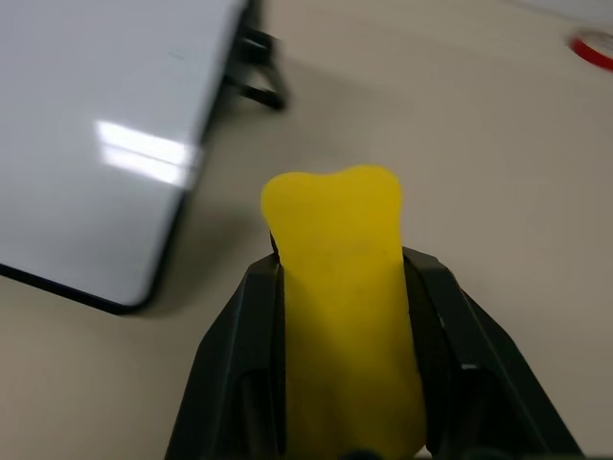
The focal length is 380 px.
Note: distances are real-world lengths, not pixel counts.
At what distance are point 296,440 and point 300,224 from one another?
1.81 inches

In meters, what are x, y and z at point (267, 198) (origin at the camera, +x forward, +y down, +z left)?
(0.094, -0.008, 0.008)

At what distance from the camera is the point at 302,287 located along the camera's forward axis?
3.35 inches

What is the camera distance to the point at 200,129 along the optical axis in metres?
0.166

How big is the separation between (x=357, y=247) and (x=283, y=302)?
0.021 meters

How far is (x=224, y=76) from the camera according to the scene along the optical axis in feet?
0.548

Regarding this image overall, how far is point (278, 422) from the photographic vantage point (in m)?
0.064

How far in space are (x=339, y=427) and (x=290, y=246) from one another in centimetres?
3.9

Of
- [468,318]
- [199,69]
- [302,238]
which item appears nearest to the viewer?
[468,318]

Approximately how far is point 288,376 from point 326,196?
42 millimetres

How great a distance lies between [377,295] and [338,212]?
0.072ft

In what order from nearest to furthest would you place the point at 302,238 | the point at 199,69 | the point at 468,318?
the point at 468,318, the point at 302,238, the point at 199,69

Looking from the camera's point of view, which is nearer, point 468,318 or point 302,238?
point 468,318

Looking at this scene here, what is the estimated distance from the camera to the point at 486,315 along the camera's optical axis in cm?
6.9

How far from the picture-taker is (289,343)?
8.1cm

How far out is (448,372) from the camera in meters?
0.063

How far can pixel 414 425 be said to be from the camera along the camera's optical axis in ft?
0.236

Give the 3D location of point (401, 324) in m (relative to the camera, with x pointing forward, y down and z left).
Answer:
(0.081, 0.020, -0.022)

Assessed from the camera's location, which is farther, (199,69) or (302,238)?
(199,69)

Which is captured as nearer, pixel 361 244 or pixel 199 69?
pixel 361 244

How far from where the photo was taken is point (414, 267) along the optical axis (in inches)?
3.29

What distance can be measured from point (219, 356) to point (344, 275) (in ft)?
0.112

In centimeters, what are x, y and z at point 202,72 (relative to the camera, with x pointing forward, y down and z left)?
(16.8, -7.0, 4.4)
